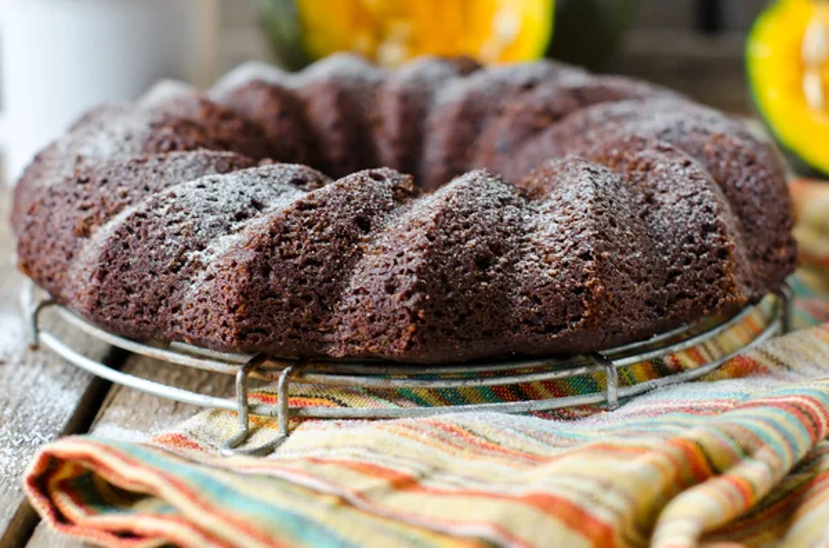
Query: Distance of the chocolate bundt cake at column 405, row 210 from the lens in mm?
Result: About 491 millimeters.
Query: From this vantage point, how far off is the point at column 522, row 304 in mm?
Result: About 470 millimeters.
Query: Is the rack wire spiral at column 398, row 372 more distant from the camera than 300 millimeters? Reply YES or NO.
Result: YES.
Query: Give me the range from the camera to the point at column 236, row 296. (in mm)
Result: About 466 millimeters.
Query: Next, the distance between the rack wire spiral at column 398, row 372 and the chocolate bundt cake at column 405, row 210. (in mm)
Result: About 55 millimeters.
